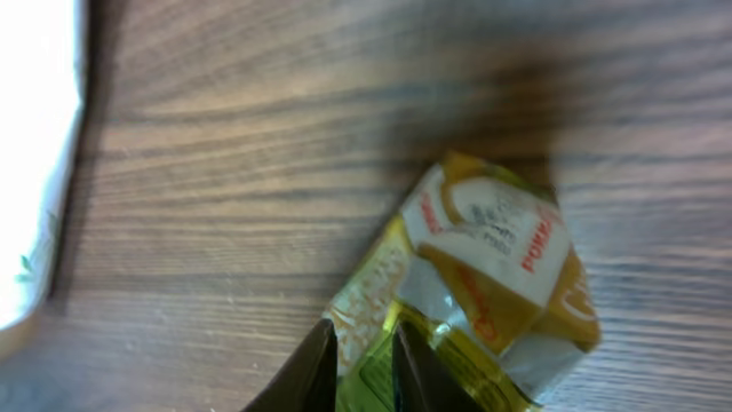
<question>Which of point (x=528, y=251) or point (x=439, y=107) is the shorter distance from the camera?</question>
<answer>Point (x=528, y=251).</answer>
<question>How far into the scene is point (x=73, y=108), counting from the camera, in centimeters?</question>
<answer>~13.0 centimetres.</answer>
<question>What's the camera's distance to point (x=45, y=132), in centimeters?</question>
<answer>~12.9 centimetres.</answer>
<question>Depth estimate for point (x=52, y=183), please. Report lengths in centimeters.</question>
<answer>~14.2 centimetres.</answer>
<question>From where this photo was taken, how far away is point (x=466, y=237), in centimeters?</question>
<answer>~8.6 centimetres.</answer>
<question>Let me know the depth of point (x=653, y=245). Report lengths in centimeters.</question>
<answer>~10.4 centimetres.</answer>
<question>Point (x=45, y=132) from point (x=73, y=108), distance, in centimeters?</question>
<answer>~1.3 centimetres.</answer>
